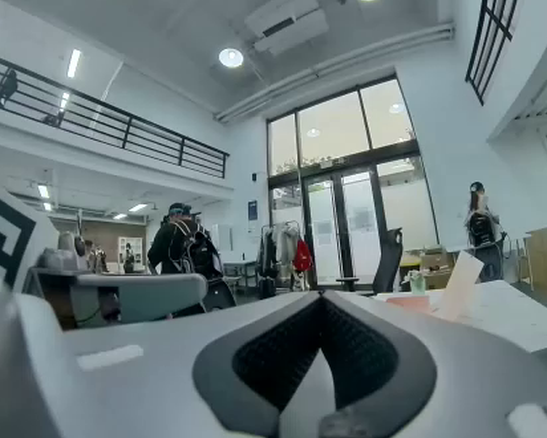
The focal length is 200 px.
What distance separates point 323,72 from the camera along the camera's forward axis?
3.414 m

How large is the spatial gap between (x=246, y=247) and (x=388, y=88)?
462.9 cm

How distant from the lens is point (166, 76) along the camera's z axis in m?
3.741

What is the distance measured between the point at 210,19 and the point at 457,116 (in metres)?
5.083

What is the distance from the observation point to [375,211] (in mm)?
3276

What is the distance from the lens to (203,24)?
3.047m

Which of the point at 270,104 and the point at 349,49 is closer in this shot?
the point at 349,49

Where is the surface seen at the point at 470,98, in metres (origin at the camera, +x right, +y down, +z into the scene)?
(3.172, -1.954, 1.901)

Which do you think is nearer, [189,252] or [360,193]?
[189,252]

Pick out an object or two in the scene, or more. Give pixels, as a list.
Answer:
- table [531,315]

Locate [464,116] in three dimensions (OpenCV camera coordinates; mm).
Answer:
(3020, -1633, 2026)

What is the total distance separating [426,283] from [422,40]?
4.230 metres

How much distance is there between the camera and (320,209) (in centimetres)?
393.0

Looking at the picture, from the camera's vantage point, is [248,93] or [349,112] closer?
[349,112]

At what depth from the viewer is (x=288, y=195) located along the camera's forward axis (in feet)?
14.412

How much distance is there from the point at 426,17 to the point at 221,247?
256.44 inches

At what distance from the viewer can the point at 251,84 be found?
478.0cm

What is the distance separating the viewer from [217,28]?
3174 millimetres
